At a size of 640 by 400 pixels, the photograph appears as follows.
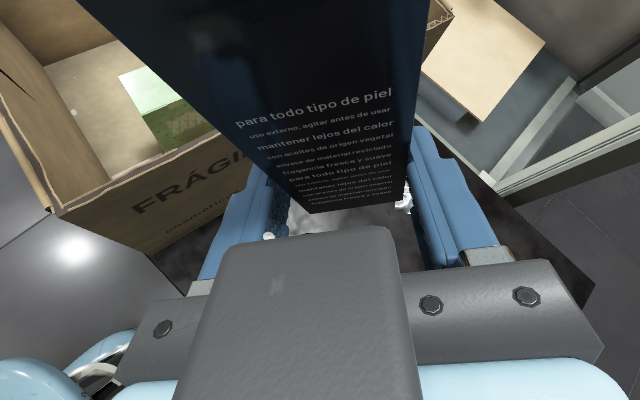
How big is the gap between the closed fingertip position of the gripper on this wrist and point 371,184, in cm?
1.8

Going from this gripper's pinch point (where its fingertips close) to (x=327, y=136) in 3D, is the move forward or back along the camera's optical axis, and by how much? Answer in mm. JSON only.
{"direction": "back", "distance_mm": 50}

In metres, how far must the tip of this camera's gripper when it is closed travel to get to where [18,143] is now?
0.212

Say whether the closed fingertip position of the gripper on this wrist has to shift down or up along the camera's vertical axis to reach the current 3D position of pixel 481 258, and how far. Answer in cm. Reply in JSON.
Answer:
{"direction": "down", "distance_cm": 3.1}

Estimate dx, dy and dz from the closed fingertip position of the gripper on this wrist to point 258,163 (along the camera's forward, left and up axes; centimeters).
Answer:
(-3.5, 3.4, -0.3)

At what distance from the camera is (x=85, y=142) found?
0.376m

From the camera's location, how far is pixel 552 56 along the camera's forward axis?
28.25 inches

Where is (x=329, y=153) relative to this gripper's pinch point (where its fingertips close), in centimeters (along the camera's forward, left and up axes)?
(-3.7, 0.7, 0.0)

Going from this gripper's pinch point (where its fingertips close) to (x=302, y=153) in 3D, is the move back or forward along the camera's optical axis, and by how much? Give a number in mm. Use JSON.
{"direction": "back", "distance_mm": 40}

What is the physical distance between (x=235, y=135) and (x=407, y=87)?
0.052 m

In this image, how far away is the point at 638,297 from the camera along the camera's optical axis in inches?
50.12

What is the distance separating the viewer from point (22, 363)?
0.510 meters

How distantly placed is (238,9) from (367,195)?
13.1 cm

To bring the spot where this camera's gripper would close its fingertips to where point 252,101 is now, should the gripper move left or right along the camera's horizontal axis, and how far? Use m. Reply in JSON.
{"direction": "left", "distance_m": 0.028}

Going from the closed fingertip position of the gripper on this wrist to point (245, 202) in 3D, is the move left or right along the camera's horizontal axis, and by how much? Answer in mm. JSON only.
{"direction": "left", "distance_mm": 40}

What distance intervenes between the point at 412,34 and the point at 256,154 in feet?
0.215

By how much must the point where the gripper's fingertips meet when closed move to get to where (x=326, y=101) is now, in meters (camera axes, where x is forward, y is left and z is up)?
(-0.070, 0.009, 0.010)

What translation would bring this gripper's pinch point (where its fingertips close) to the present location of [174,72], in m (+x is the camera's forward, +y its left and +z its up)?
(-0.086, 0.043, 0.011)

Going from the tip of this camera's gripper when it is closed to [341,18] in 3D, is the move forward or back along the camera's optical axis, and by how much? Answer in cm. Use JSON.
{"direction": "back", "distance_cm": 9.6}

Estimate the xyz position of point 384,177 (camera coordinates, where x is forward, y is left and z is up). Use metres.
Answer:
(0.152, -0.030, 0.011)
